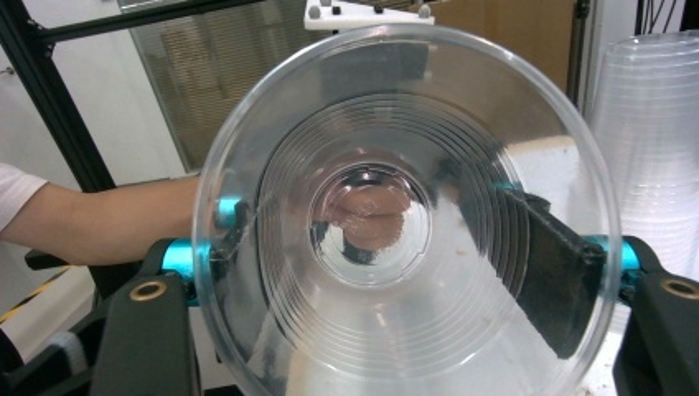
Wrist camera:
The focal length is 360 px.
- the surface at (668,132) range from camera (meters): 0.19
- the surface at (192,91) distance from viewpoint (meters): 2.29
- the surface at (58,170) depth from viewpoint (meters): 2.22
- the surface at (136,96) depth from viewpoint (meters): 2.22
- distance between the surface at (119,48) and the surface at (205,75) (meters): 0.49
